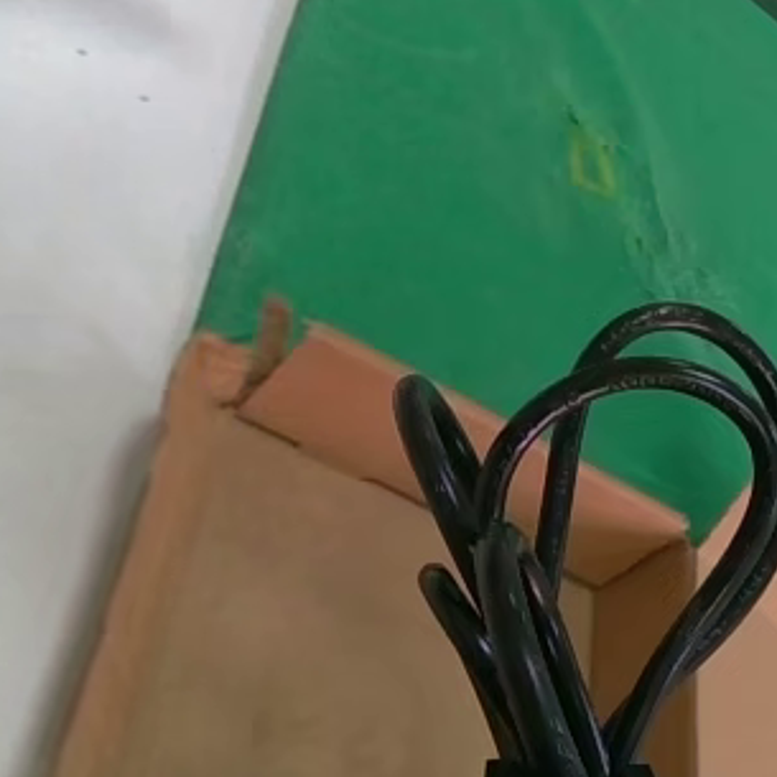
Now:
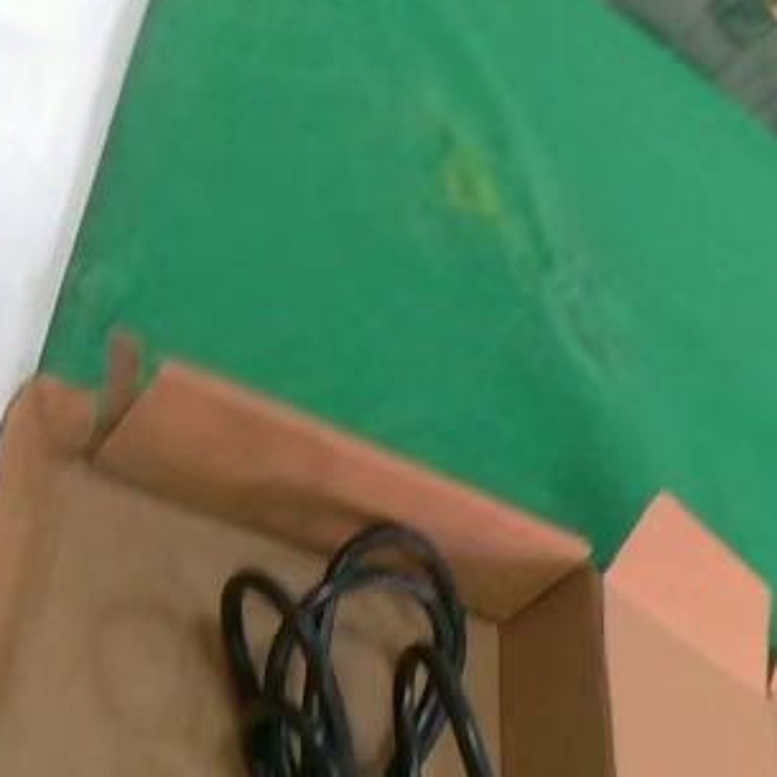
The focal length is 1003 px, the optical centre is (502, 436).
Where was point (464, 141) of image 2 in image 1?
[589, 124]
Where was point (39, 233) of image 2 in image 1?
[201, 198]
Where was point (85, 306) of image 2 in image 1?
[239, 268]
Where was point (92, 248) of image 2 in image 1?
[247, 214]
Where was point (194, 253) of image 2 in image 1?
[336, 223]
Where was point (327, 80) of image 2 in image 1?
[463, 61]
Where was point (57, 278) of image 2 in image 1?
[215, 241]
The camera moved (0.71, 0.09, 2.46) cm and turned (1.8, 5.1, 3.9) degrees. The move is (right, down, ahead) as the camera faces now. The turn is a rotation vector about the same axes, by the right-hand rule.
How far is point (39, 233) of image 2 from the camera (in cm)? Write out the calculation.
In image 1: (201, 198)
Lens distortion: small
Corrected for the turn = (201, 198) rotated by (-1.8, -5.1, -3.9) degrees = (88, 249)
Parallax in x = 88 - 39 = 49 px
Pixels from centre = 88 - 502 = -414 px
Depth = (focal length × move right - pixels from centre × move ahead) / parallax = (1003 × 0.71 - (-414) × 2.46) / 49 = (712.13 - (-1018.44)) / 49 = 1730.57 / 49 = 35.3 cm
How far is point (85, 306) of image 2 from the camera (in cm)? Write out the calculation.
In image 1: (239, 268)
Lens distortion: small
Corrected for the turn = (239, 268) rotated by (-1.8, -5.1, -3.9) degrees = (132, 318)
Parallax in x = 132 - 85 = 47 px
Pixels from centre = 132 - 502 = -370 px
Depth = (focal length × move right - pixels from centre × move ahead) / parallax = (1003 × 0.71 - (-370) × 2.46) / 47 = (712.13 - (-910.2)) / 47 = 1622.33 / 47 = 34.5 cm
